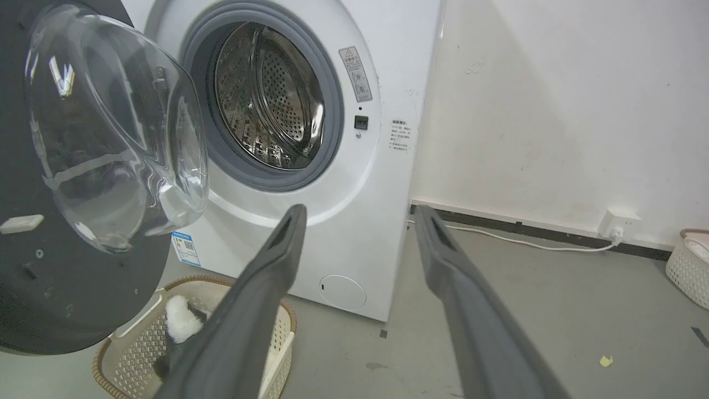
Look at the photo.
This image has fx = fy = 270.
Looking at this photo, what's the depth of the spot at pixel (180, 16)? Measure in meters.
It's roughly 0.451 meters from the lens.
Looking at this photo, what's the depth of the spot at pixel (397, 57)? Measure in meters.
It's roughly 0.369 meters from the lens.
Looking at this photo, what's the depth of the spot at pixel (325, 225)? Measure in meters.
It's roughly 0.541 meters from the lens.
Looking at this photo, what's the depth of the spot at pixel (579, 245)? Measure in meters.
It's roughly 0.936 meters from the lens.
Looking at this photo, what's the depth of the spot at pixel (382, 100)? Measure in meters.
It's roughly 0.401 meters from the lens.
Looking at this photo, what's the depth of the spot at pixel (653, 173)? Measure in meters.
It's roughly 0.782 meters from the lens.
